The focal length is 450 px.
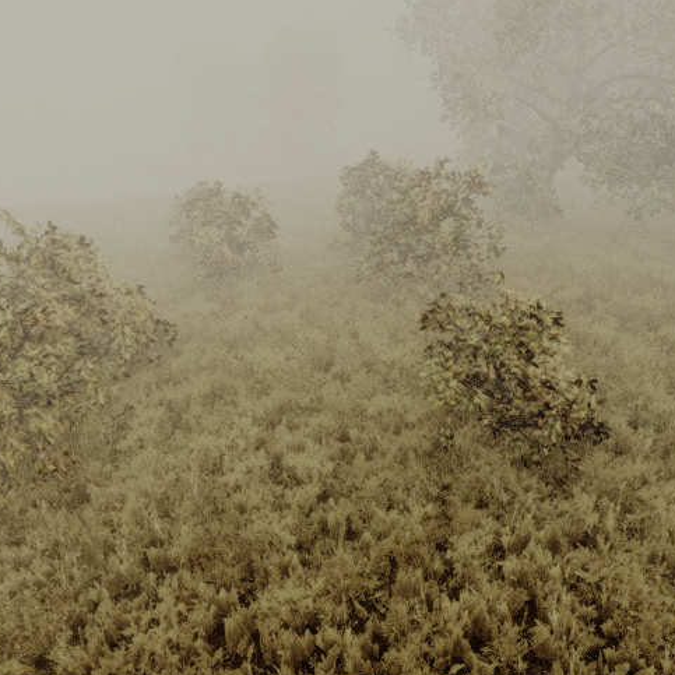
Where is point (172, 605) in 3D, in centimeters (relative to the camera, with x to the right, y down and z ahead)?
(-139, 226, 380)

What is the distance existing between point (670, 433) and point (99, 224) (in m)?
20.9

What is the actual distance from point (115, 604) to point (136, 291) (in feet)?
15.2

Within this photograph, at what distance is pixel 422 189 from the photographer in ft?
30.4

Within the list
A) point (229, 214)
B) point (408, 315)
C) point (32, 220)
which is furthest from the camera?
point (32, 220)

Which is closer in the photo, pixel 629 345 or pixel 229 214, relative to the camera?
pixel 629 345

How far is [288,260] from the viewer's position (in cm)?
1373

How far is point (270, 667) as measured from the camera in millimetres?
3712

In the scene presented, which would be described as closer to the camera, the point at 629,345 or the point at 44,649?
the point at 44,649

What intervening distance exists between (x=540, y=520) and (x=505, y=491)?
0.47m

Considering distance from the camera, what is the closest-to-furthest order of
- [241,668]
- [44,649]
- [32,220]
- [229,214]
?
[241,668]
[44,649]
[229,214]
[32,220]

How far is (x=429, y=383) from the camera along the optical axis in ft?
17.1

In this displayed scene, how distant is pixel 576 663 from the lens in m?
3.44

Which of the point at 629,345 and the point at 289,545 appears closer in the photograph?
the point at 289,545

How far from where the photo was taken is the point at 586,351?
801cm

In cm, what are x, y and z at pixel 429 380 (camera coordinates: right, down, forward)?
(108, 50, 522)

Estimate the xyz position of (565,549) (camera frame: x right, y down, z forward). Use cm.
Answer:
(219, 204, 432)

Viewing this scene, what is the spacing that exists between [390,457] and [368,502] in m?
0.59

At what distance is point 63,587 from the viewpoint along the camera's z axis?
4036mm

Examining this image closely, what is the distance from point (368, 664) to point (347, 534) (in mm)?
1411

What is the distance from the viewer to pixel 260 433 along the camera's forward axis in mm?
6089
